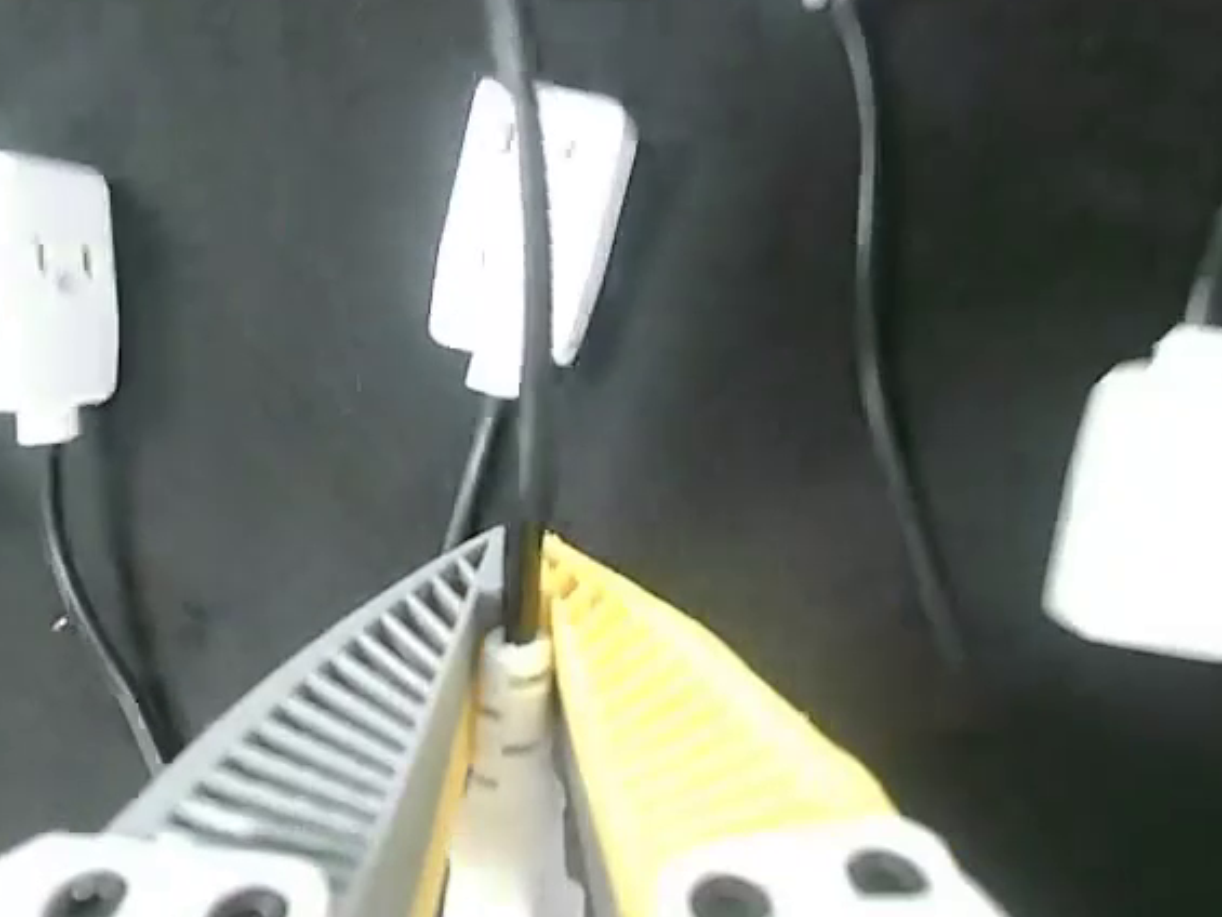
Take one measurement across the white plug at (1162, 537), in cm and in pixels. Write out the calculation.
Real size ≈ 5.9 cm
Edges: (1162, 340), (1162, 652)
Size in the image = 652 - 340 = 312 px
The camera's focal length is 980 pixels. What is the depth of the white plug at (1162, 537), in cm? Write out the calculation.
Depth = focal length × real size / size in the image = 980 × 5.9 / 312 = 18.5 cm
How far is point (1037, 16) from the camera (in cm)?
19.3
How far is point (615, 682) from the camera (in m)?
0.104
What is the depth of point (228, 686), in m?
0.226
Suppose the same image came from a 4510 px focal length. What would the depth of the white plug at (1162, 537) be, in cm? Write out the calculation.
Depth = focal length × real size / size in the image = 4510 × 5.9 / 312 = 85.3 cm
